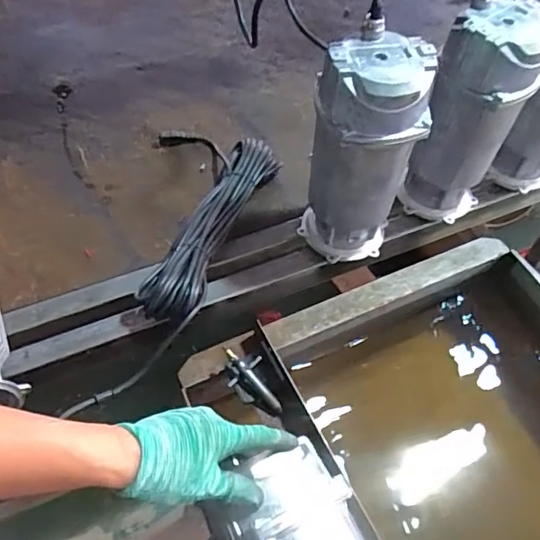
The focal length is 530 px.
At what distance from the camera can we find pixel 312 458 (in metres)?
0.53

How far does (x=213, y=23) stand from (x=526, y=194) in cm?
75.7

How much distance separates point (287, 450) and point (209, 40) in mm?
945

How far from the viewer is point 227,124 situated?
96.5 cm

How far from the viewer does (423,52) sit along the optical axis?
1.961 feet

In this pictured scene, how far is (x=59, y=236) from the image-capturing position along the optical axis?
2.687 ft

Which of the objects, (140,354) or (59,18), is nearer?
(140,354)

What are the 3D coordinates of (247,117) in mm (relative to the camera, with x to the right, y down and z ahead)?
(-43, -287, 1012)

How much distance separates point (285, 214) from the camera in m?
0.85

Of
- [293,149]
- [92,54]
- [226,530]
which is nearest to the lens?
[226,530]

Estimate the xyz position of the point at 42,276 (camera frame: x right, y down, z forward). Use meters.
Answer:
(-0.332, 0.011, 0.768)

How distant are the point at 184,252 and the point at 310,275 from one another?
19.7 centimetres

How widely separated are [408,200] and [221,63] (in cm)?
50.8

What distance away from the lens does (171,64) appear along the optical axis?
43.64 inches

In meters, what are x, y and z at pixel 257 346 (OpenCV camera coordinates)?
(-0.017, 0.103, 0.701)

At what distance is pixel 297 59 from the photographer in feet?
3.60

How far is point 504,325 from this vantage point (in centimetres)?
84.1

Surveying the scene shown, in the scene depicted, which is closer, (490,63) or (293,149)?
(490,63)

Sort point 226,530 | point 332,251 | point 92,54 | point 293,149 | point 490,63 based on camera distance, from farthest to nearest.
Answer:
point 92,54, point 293,149, point 332,251, point 490,63, point 226,530

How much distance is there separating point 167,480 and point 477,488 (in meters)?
0.55

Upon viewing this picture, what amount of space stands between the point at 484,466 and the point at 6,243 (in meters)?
0.81

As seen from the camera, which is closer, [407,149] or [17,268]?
[407,149]

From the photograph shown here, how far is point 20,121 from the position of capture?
3.131ft
